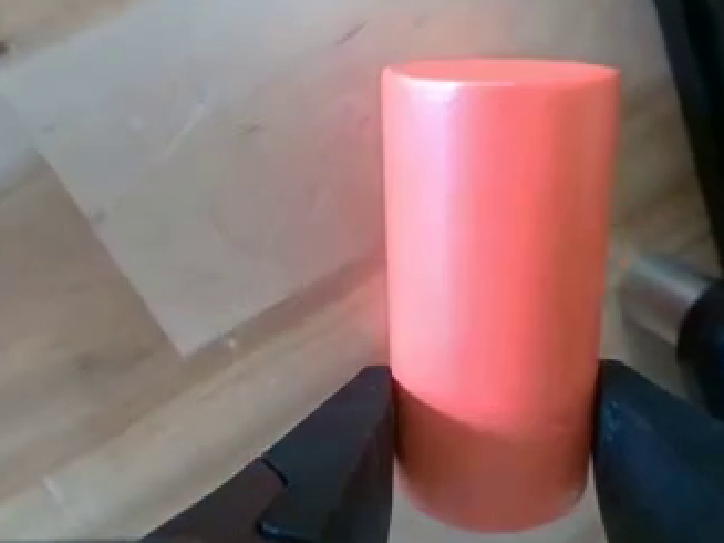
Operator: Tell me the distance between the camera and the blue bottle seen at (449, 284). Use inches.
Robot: not visible
Operator: Locate a red-orange block and estimate the distance from the camera (inches).
Robot: (499, 291), 3.4 in
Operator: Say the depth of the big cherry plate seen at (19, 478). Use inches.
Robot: not in this picture
Operator: Can you measure the surface at (291, 442) to the surface at (226, 424), in inches?
Robot: about 1.3 in
Operator: What's the depth to the surface at (16, 173), in inches?
Robot: about 3.7 in
